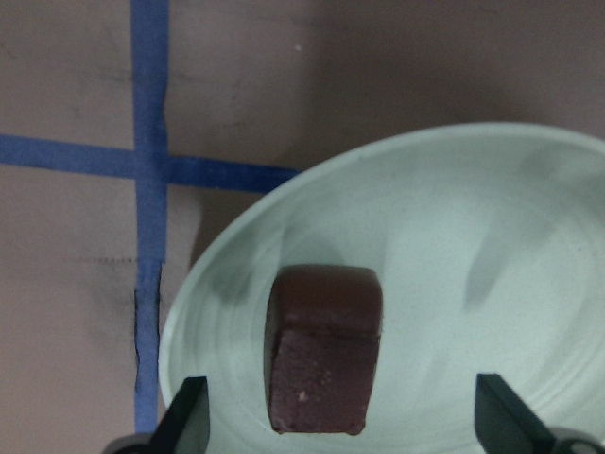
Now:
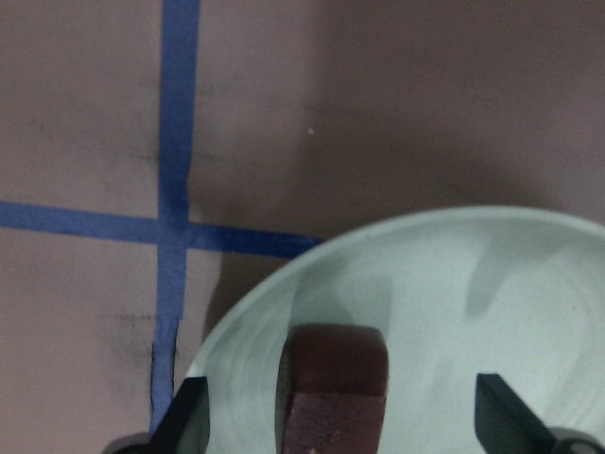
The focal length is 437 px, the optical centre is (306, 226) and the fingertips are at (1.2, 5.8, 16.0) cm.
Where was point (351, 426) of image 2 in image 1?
[343, 366]
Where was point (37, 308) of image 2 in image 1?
[9, 252]
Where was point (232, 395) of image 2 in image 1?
[220, 344]
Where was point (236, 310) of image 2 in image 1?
[217, 246]
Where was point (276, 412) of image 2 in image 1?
[264, 357]
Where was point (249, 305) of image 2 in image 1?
[230, 240]
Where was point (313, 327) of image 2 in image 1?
[302, 267]
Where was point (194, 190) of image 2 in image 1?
[172, 117]
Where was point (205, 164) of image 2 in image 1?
[183, 86]
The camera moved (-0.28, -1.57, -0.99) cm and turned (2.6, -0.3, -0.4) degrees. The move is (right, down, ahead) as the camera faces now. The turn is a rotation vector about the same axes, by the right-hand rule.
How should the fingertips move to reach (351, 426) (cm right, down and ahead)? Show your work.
In image 1: (343, 366)
Lens distortion: small
With the camera's turn undone = (343, 366) rotated by (-2.6, 0.3, 0.4) degrees = (345, 389)
Parallax in y = 389 − 426 = -37 px
Pixels from centre = 389 − 226 = 163 px
Depth = (focal length × move down − pixels from centre × move ahead) / parallax = (437 × (-1.57) − 163 × (-0.99)) / (-37) = (-686.09 − (-161.37)) / (-37) = -524.72 / (-37) = 14.2 cm
Right of the camera = (x − centre x) × depth / focal length = (351 − 306) × 14.2 / 437 = 1.5 cm
Down from the camera = (y − centre y) × depth / focal length = (426 − 226) × 14.2 / 437 = 6.5 cm
Offset = (right, down, depth) − fingertips = (1.5, 6.5, 14.2) − (1.2, 5.8, 16.0) = (0.3, 0.7, -1.8) cm
Would closing now pinch that exact spot? yes
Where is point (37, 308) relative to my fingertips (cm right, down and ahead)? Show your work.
In image 1: (9, 252)
Lens distortion: small
With the camera's turn undone = (9, 252) rotated by (-2.6, 0.3, 0.4) degrees = (11, 270)
Parallax in y = 270 − 308 = -38 px
Pixels from centre = 270 − 226 = 44 px
Depth = (focal length × move down − pixels from centre × move ahead) / parallax = (437 × (-1.57) − 44 × (-0.99)) / (-38) = (-686.09 − (-43.56)) / (-38) = -642.53 / (-38) = 16.9 cm
Right of the camera = (x − centre x) × depth / focal length = (37 − 306) × 16.9 / 437 = -10.4 cm
Down from the camera = (y − centre y) × depth / focal length = (308 − 226) × 16.9 / 437 = 3.2 cm
Offset = (right, down, depth) − fingertips = (-10.4, 3.2, 16.9) − (1.2, 5.8, 16.0) = (-11.6, -2.6, 0.9) cm
Would closing now pinch that exact spot? no
